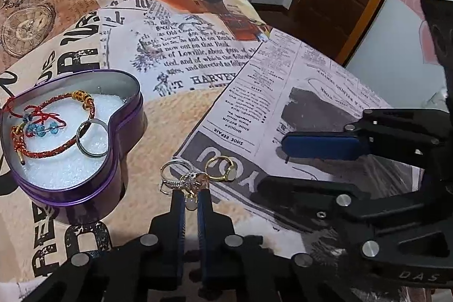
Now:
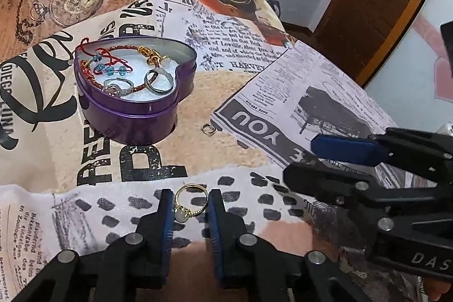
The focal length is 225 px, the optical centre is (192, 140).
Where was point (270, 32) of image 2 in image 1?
[239, 25]
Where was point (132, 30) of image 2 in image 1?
[72, 60]
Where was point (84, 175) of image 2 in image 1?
[36, 264]
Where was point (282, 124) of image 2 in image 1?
[262, 157]
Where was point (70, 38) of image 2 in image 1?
[14, 78]
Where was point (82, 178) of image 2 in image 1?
[36, 269]
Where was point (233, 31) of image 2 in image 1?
[193, 34]
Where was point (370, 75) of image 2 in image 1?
[353, 46]
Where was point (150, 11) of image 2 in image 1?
[96, 29]
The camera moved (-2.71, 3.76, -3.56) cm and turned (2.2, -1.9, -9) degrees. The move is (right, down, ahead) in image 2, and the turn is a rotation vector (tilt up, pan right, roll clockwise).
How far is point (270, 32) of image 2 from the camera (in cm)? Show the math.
Match in image 1: (239, 25)
Lens distortion: too large to triangulate
Depth ≈ 30.4 cm
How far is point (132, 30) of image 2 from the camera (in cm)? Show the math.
Match in image 1: (72, 60)
Lens distortion: too large to triangulate
Depth ≈ 22.0 cm
